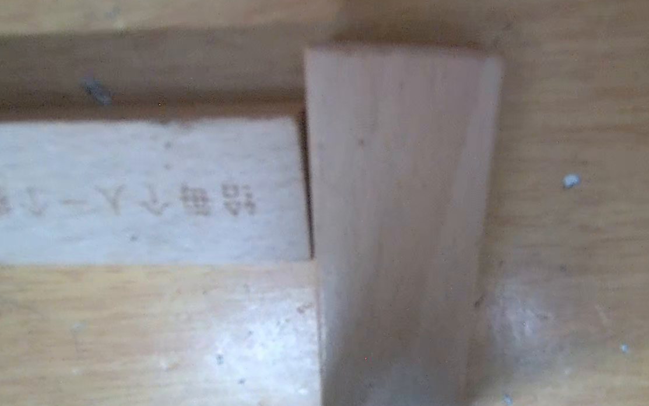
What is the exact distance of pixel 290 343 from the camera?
9.3cm

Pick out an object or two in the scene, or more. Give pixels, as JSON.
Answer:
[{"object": "pale wooden block", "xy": [399, 234]}]

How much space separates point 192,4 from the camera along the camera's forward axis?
0.073 metres

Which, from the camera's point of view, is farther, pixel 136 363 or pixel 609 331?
pixel 136 363

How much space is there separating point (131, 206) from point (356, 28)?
49mm

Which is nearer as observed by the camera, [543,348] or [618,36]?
[618,36]

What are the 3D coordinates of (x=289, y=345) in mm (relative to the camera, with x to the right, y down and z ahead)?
(-8, 31, 93)

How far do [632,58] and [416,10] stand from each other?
38 millimetres

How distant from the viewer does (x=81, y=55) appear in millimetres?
79

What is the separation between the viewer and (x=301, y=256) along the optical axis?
7.1 cm

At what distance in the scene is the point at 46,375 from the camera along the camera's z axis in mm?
109

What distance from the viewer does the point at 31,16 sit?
0.256 feet

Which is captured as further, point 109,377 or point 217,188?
point 109,377

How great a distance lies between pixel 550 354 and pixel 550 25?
0.065 meters

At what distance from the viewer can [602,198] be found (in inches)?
2.76

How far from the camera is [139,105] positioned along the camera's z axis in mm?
81

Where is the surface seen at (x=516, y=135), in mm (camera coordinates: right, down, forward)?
(36, -12, 70)
